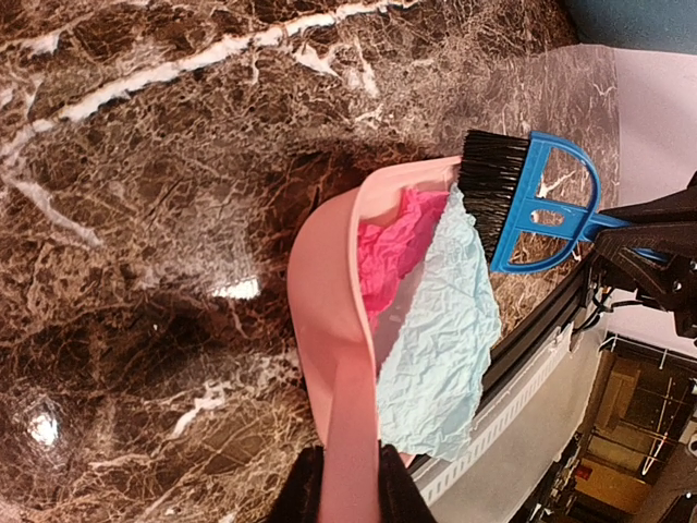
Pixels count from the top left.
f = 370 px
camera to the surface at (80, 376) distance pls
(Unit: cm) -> 9.8 cm
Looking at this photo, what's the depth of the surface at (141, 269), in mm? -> 107 mm
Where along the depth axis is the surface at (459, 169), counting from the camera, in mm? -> 181 mm
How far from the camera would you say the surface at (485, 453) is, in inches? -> 12.6 in
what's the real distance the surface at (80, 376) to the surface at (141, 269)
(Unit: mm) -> 42 mm
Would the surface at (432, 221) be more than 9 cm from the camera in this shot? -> yes
